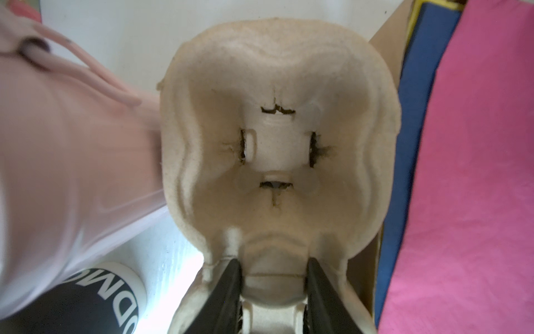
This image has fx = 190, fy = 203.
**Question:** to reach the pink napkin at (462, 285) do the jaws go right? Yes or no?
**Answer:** yes

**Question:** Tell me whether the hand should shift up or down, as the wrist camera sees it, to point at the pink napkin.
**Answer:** Needs to go down.

